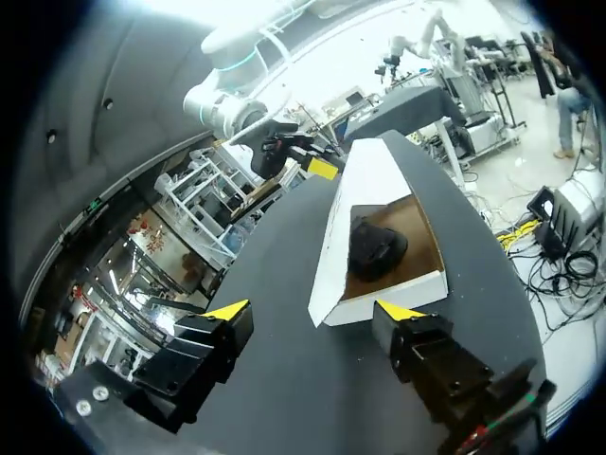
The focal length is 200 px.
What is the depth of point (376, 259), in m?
0.233
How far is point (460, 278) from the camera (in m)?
0.158
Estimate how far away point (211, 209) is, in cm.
296.3
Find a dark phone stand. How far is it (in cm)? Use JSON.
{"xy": [376, 249], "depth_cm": 24.1}
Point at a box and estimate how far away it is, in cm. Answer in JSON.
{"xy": [417, 290], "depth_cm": 15.5}
